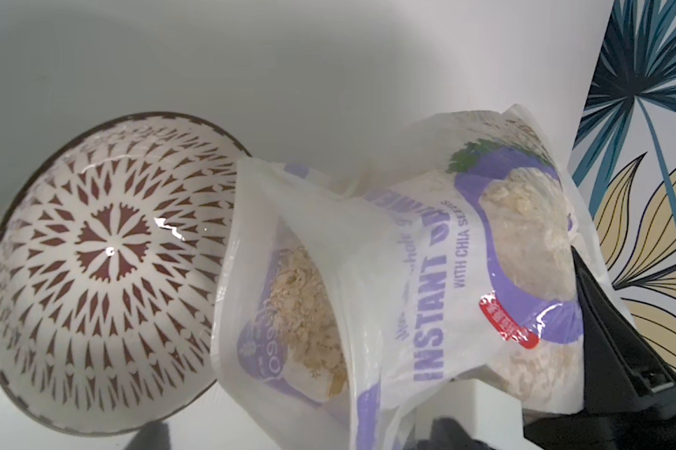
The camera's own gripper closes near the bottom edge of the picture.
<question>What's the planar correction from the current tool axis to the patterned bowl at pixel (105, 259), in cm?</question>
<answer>8.4 centimetres to the left, 3.7 centimetres down.</answer>
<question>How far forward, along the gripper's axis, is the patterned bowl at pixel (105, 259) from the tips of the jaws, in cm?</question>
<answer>Roughly 10.6 centimetres.</answer>
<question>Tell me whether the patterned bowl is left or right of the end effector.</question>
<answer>Left.</answer>
